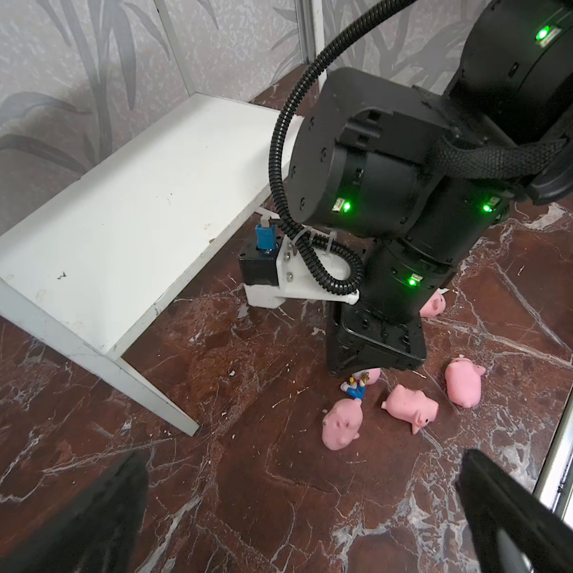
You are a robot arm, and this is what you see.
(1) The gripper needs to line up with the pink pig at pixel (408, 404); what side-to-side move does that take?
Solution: 10.1cm to the right
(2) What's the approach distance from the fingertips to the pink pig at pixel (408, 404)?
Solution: 15.9cm
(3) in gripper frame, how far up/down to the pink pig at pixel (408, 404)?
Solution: 14.0cm down
